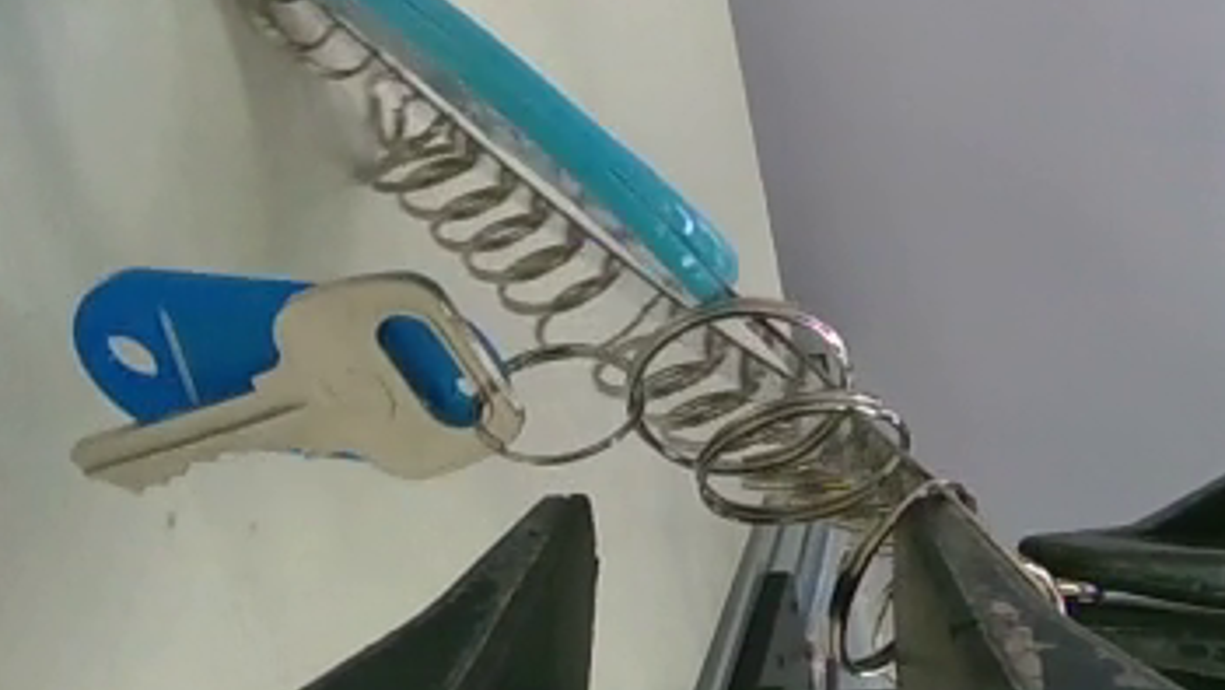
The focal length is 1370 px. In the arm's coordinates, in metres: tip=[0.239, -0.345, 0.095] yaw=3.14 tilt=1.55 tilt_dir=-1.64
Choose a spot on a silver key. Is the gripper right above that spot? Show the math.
Silver key: at (330, 401)
Spot straight below the gripper: (738, 523)
Offset right in the image ~ -0.013 m
Offset up in the image ~ 0.017 m
Image right, in the arm's axes = (cos(yaw), sin(yaw)) = (cos(3.14), sin(3.14)) = (-1.000, 0.002)
Image up, in the arm's axes = (-sin(yaw), cos(yaw)) = (-0.002, -1.000)
Move = offset right * image right + offset up * image up = -0.013 * (-1.000, 0.002) + 0.017 * (-0.002, -1.000) = (0.013, -0.017) m
Goal = tip + move = (0.239, -0.345) + (0.013, -0.017) = (0.252, -0.362) m
Distance to move = sqrt(0.013**2 + (-0.017)**2) = 0.021 m
Lined up (within 0.02 m)? 0.021 >= 0.02, so no
